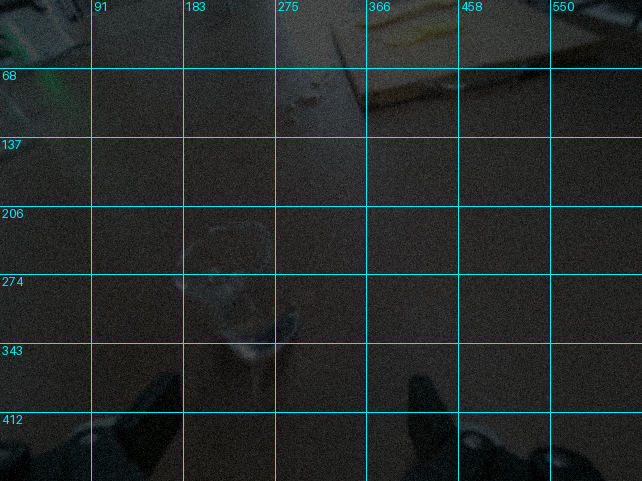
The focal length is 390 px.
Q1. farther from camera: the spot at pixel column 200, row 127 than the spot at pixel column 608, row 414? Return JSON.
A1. {"result": true}

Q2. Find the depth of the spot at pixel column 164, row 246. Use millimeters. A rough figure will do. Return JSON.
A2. {"result_mm": 298}

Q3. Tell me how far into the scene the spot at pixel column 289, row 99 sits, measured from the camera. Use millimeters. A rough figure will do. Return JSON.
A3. {"result_mm": 461}

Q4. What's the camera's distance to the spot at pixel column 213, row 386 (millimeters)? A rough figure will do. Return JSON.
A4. {"result_mm": 200}

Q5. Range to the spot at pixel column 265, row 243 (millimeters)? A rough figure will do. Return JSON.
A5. {"result_mm": 204}

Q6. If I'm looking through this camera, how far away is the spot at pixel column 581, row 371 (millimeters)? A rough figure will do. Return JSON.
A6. {"result_mm": 168}

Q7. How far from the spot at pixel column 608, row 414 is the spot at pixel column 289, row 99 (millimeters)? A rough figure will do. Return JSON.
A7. {"result_mm": 419}

